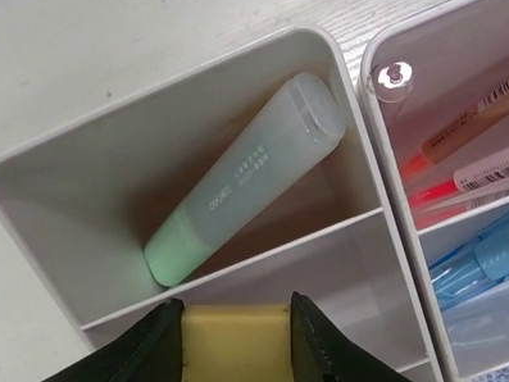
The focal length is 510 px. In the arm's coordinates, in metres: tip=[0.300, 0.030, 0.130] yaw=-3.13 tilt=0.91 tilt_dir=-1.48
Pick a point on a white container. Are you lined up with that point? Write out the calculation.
White container: at (35, 214)
Going straight down, the gripper lands at: (237, 307)
Offset right in the picture ≈ -0.056 m
Offset up in the picture ≈ 0.028 m
Picture right, in the arm's axes = (cos(yaw), sin(yaw)) = (cos(-3.13), sin(-3.13)) = (-1.000, -0.012)
Picture up, in the arm's axes = (-sin(yaw), cos(yaw)) = (0.012, -1.000)
Move = offset right * picture right + offset up * picture up = -0.056 * (-1.000, -0.012) + 0.028 * (0.012, -1.000) = (0.056, -0.027) m
New position = tip + move = (0.300, 0.030) + (0.056, -0.027) = (0.356, 0.003) m
Distance to move = sqrt(0.056^2 + (-0.027)^2) = 0.062 m
Lined up (within 0.02 m)? 0.062 >= 0.02, so no
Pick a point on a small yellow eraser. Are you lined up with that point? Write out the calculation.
Small yellow eraser: at (237, 348)
Going straight down, the gripper lands at: (237, 307)
Offset right in the picture ≈ 0.001 m
Offset up in the picture ≈ -0.010 m
Picture right, in the arm's axes = (cos(yaw), sin(yaw)) = (cos(-3.13), sin(-3.13)) = (-1.000, -0.012)
Picture up, in the arm's axes = (-sin(yaw), cos(yaw)) = (0.012, -1.000)
Move = offset right * picture right + offset up * picture up = 0.001 * (-1.000, -0.012) + (-0.010) * (0.012, -1.000) = (-0.001, 0.010) m
New position = tip + move = (0.300, 0.030) + (-0.001, 0.010) = (0.299, 0.040) m
Distance to move = sqrt((-0.001)^2 + 0.010^2) = 0.010 m
Lined up (within 0.02 m)? 0.010 < 0.02, so yes
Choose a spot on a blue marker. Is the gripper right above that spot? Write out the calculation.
Blue marker: at (508, 245)
Going straight down, the gripper lands at: (237, 307)
Offset right in the picture ≈ 0.108 m
Offset up in the picture ≈ 0.019 m
Picture right, in the arm's axes = (cos(yaw), sin(yaw)) = (cos(-3.13), sin(-3.13)) = (-1.000, -0.012)
Picture up, in the arm's axes = (-sin(yaw), cos(yaw)) = (0.012, -1.000)
Move = offset right * picture right + offset up * picture up = 0.108 * (-1.000, -0.012) + 0.019 * (0.012, -1.000) = (-0.108, -0.020) m
New position = tip + move = (0.300, 0.030) + (-0.108, -0.020) = (0.192, 0.010) m
Distance to move = sqrt((-0.108)^2 + (-0.020)^2) = 0.110 m
Lined up (within 0.02 m)? 0.110 >= 0.02, so no
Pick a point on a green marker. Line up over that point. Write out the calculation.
Green marker: at (240, 181)
Going straight down, the gripper lands at: (237, 307)
Offset right in the picture ≈ 0.000 m
Offset up in the picture ≈ 0.039 m
Picture right, in the arm's axes = (cos(yaw), sin(yaw)) = (cos(-3.13), sin(-3.13)) = (-1.000, -0.012)
Picture up, in the arm's axes = (-sin(yaw), cos(yaw)) = (0.012, -1.000)
Move = offset right * picture right + offset up * picture up = 0.000 * (-1.000, -0.012) + 0.039 * (0.012, -1.000) = (0.000, -0.039) m
New position = tip + move = (0.300, 0.030) + (0.000, -0.039) = (0.300, -0.009) m
Distance to move = sqrt(0.000^2 + (-0.039)^2) = 0.039 m
Already lined up (within 0.02 m)? 0.039 >= 0.02, so no
